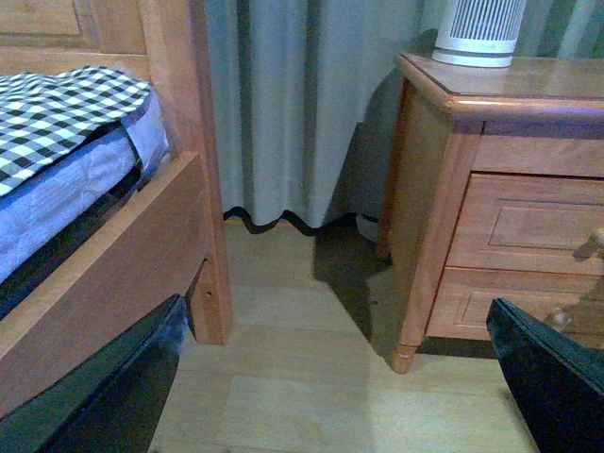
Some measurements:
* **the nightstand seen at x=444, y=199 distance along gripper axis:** 35.2 cm.
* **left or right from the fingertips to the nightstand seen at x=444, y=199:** Right.
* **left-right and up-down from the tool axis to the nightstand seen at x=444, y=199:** Right 17.2 cm, then down 13.2 cm.
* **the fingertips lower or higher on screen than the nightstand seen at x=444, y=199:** Lower.
